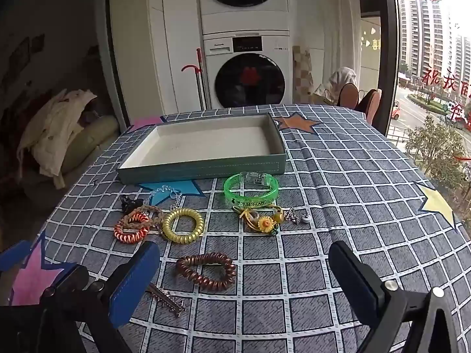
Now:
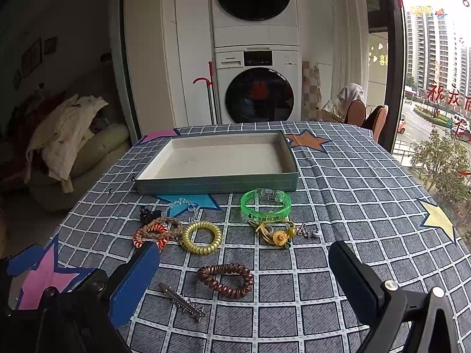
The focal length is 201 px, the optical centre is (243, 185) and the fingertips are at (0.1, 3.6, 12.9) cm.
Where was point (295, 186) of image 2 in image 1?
[283, 169]
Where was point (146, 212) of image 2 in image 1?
[127, 201]
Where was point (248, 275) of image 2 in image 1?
[230, 266]
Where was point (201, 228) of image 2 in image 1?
[182, 216]
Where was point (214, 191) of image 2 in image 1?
[197, 176]
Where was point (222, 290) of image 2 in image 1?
[202, 283]
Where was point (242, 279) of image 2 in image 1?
[224, 270]
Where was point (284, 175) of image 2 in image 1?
[271, 157]
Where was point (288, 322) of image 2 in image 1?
[275, 318]
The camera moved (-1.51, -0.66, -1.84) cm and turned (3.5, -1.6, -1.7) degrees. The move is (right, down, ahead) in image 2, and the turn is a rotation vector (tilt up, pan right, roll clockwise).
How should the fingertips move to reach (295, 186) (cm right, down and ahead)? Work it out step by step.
In image 1: (283, 169)
Lens distortion: small
With the camera's turn undone = (283, 169) rotated by (-3.5, 1.6, 1.7) degrees = (289, 183)
Disparity in x = 289 - 295 = -6 px, too small to triangulate
Depth: about 32.6 cm
Right of the camera: about 8.7 cm
Down from the camera: about 0.1 cm
From the fingertips = (right, down, depth) - fingertips = (8.7, 0.1, 32.6) - (0.1, 3.6, 12.9) = (8.6, -3.5, 19.7) cm
Is that point where the fingertips would close? no
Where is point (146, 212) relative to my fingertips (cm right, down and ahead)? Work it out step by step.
In image 1: (127, 201)
Lens distortion: too large to triangulate
Depth: about 28.4 cm
Right of the camera: about -15.0 cm
Down from the camera: about 4.1 cm
From the fingertips = (right, down, depth) - fingertips = (-15.0, 4.1, 28.4) - (0.1, 3.6, 12.9) = (-15.1, 0.5, 15.5) cm
Is that point where the fingertips would close? no
